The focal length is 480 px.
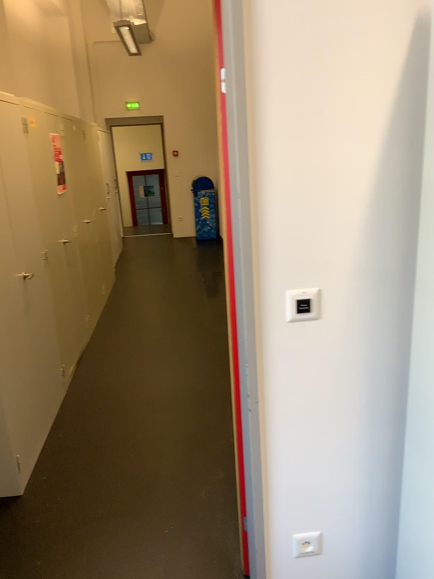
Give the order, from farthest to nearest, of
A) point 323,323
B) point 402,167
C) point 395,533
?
point 395,533 → point 323,323 → point 402,167

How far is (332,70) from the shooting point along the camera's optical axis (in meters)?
1.15

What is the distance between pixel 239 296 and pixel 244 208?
33cm

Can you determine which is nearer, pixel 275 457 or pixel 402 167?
pixel 402 167

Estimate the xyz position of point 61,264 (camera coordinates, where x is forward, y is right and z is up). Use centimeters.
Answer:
(342, -110, 13)

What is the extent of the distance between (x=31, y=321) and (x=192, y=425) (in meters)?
1.09

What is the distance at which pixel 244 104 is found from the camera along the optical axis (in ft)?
3.75

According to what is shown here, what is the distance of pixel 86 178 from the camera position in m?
4.75

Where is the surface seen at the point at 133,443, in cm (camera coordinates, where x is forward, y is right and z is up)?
(268, -46, -89)

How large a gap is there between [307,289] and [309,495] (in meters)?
0.67

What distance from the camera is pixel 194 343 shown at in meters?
4.02

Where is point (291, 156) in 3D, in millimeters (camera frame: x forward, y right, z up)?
(1199, 188, 316)

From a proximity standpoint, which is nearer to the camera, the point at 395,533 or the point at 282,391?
the point at 282,391

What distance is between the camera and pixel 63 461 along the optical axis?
255 centimetres

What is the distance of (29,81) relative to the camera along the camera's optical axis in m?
4.43

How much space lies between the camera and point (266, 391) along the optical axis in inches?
53.9

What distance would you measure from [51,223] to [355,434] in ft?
8.22

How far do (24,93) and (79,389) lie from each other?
2779 mm

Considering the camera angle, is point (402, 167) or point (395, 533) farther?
point (395, 533)

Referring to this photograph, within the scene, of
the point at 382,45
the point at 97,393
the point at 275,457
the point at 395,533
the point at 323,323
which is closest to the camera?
the point at 382,45

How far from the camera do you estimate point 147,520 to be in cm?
212

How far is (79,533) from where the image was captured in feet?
6.78

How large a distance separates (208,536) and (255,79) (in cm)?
178
